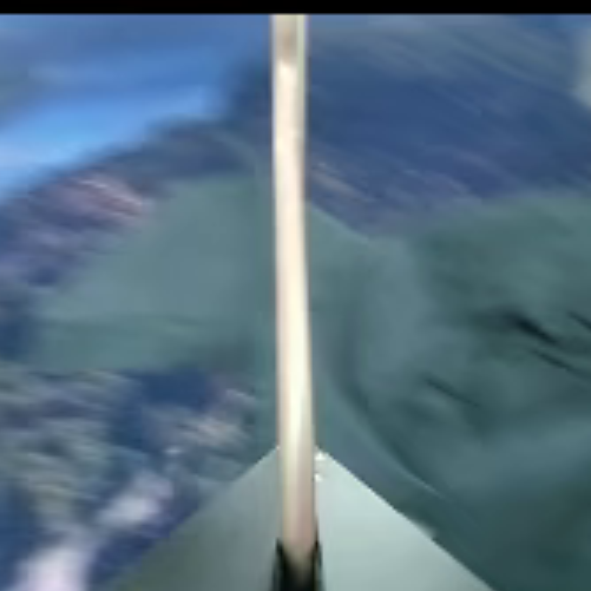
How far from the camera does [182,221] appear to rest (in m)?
0.52

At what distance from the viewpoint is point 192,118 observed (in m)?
0.56

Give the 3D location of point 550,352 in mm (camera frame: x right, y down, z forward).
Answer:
(148, 33, 495)

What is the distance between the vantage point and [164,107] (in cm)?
55.6

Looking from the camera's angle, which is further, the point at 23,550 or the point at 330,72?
the point at 330,72

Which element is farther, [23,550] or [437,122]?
[437,122]

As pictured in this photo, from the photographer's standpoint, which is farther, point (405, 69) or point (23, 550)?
point (405, 69)

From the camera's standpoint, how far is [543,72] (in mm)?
632

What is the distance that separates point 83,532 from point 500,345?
0.25 metres

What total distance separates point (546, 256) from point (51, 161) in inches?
12.26

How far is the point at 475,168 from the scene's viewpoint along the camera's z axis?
57.6cm

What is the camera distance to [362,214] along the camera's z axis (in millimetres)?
542

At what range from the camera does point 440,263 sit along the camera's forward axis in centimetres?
51.7

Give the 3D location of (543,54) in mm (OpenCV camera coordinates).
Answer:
(184, -179, 641)

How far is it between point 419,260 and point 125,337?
7.10 inches

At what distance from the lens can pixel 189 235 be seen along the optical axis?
20.38 inches

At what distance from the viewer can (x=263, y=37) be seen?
59.8 centimetres

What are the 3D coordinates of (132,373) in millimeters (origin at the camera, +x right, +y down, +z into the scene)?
(-91, 44, 472)

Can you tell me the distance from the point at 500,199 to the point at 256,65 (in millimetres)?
188

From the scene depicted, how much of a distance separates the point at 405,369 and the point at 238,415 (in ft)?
0.32

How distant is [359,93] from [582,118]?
0.16m
